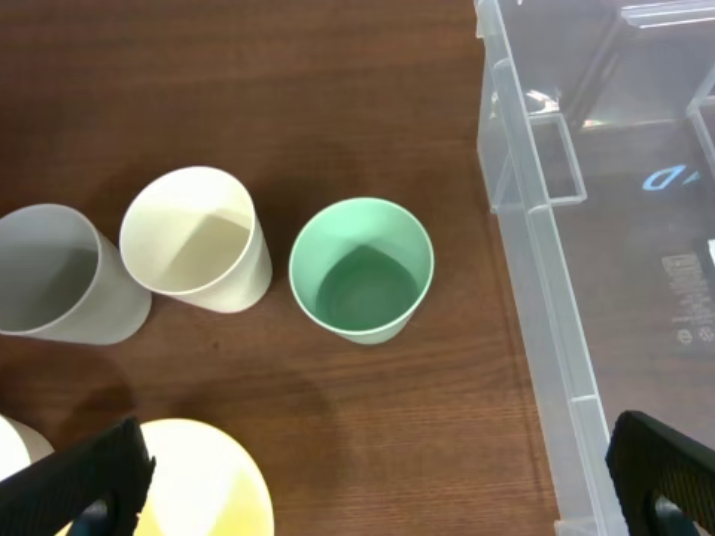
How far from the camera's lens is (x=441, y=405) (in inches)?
12.24

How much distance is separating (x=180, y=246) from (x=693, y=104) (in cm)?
38.9

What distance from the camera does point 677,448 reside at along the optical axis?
0.240ft

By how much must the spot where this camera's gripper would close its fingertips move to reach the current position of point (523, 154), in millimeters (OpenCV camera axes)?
(72, -86, 123)

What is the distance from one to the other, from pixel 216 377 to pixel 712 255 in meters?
0.353

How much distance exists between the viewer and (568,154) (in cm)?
36.1

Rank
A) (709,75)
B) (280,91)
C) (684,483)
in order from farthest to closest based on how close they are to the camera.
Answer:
1. (280,91)
2. (709,75)
3. (684,483)

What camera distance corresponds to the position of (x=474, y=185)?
0.363m

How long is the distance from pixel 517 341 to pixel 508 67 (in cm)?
17.5

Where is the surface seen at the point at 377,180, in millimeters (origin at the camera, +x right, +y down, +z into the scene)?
(16, -67, 373)

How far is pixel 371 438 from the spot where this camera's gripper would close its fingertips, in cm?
22.6

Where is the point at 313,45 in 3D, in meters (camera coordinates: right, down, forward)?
(-0.038, -0.195, 0.425)

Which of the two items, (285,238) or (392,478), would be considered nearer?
(392,478)

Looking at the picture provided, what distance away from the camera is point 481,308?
330 millimetres

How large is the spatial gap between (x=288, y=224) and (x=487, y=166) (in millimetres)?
152

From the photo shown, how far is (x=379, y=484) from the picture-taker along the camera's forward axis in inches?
11.75

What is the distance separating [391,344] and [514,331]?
8.4 cm

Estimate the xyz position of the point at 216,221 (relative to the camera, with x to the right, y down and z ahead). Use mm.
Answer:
(-95, -32, 334)

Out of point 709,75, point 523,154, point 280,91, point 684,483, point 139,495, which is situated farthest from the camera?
point 280,91

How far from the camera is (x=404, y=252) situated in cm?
30.3

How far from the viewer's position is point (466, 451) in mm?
300

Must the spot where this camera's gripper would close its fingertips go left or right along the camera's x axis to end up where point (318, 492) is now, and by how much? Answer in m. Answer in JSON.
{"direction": "left", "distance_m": 0.029}

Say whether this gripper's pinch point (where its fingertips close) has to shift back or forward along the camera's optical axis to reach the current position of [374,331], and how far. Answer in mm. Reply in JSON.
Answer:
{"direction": "forward", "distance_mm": 153}

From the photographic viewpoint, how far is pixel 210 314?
0.346 metres

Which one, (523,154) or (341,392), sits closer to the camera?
(523,154)

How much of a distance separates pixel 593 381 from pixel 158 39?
45.1 cm

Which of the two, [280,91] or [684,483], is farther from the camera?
[280,91]
